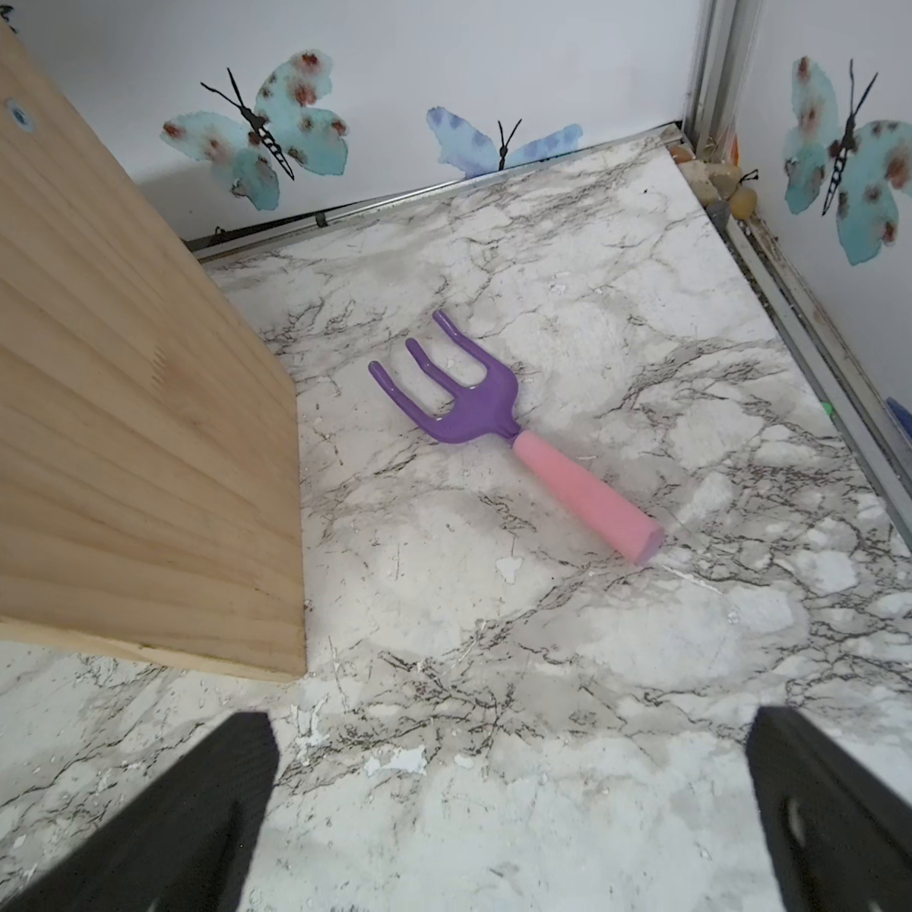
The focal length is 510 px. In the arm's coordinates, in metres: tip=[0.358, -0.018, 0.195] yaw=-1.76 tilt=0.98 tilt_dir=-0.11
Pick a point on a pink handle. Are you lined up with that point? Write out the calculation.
Pink handle: at (638, 536)
Where the gripper would land if lowered vertically: (542, 755)
Offset right in the image ≈ 0.056 m
Offset up in the image ≈ 0.097 m
Image right, in the arm's axes = (cos(yaw), sin(yaw)) = (cos(-1.76), sin(-1.76)) = (-0.188, -0.982)
Image up, in the arm's axes = (-sin(yaw), cos(yaw)) = (0.982, -0.188)
Move = offset right × image right + offset up × image up = 0.056 × (-0.188, -0.982) + 0.097 × (0.982, -0.188) = (0.085, -0.073) m
Goal = tip + move = (0.358, -0.018) + (0.085, -0.073) = (0.443, -0.091) m
Distance to move = √(0.085² + (-0.073)²) = 0.112 m
Lined up (within 0.02 m)? 0.112 ≥ 0.02, so no
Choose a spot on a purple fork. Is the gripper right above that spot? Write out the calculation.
Purple fork: at (480, 413)
Where the gripper would land if lowered vertically: (542, 755)
Offset right in the image ≈ -0.035 m
Offset up in the image ≈ 0.187 m
Image right, in the arm's axes = (cos(yaw), sin(yaw)) = (cos(-1.76), sin(-1.76)) = (-0.188, -0.982)
Image up, in the arm's axes = (-sin(yaw), cos(yaw)) = (0.982, -0.188)
Move = offset right × image right + offset up × image up = -0.035 × (-0.188, -0.982) + 0.187 × (0.982, -0.188) = (0.190, -0.001) m
Goal = tip + move = (0.358, -0.018) + (0.190, -0.001) = (0.548, -0.019) m
Distance to move = √(0.190² + (-0.001)²) = 0.190 m
Lined up (within 0.02 m)? 0.190 ≥ 0.02, so no
